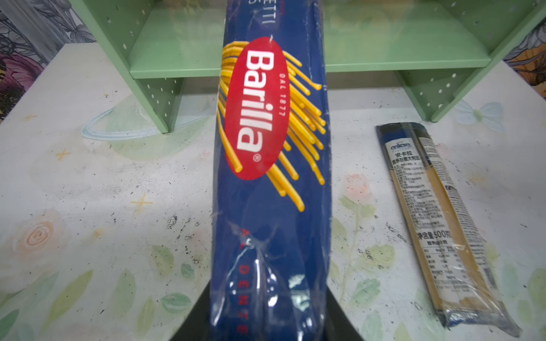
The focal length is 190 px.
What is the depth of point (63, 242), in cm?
26.6
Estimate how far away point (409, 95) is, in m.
0.40
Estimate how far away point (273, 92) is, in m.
0.08
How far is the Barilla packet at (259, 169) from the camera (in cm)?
7.5
